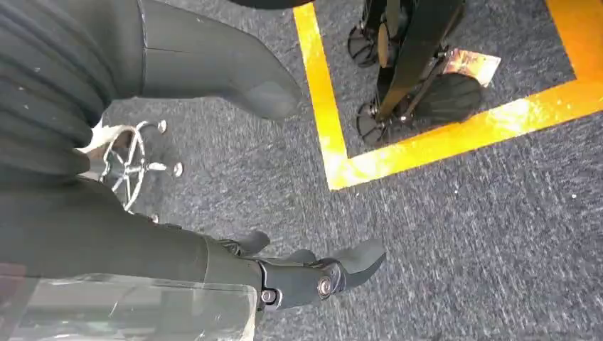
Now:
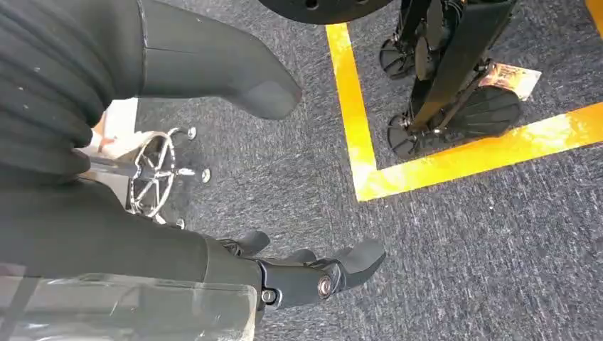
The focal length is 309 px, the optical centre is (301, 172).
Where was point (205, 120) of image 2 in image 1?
[176, 112]
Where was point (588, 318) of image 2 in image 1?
[543, 292]
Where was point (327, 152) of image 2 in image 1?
[299, 142]
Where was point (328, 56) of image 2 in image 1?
[297, 44]
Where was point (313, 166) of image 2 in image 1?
[286, 157]
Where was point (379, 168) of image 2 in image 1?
[350, 156]
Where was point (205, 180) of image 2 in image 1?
[177, 174]
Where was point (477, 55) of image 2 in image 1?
[435, 42]
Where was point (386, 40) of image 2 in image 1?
[353, 28]
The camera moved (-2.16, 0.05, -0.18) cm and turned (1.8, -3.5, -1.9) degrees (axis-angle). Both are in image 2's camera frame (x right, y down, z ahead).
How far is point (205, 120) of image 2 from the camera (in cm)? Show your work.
Match in image 1: (176, 112)
Lens distortion: small
With the camera's turn undone = (176, 112) rotated by (-1.8, 3.5, 1.9) degrees = (200, 120)
Shift in x = 200 - 205 = -5 px, too small to triangulate
Estimated depth: about 105.0 cm
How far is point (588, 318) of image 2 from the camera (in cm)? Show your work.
Match in image 1: (543, 292)
Lens distortion: small
With the camera's turn undone = (543, 292) rotated by (-1.8, 3.5, 1.9) degrees = (574, 319)
Shift in x = 574 - 588 = -14 px
Pixels from centre = 574 - 301 = 273 px
Depth = (focal length * move right - pixels from centre * move ahead) / shift = (309 * (-2.16) - 273 * (-0.18)) / (-14) = (-667.44 - (-49.14)) / (-14) = -618.3 / (-14) = 44.2 cm
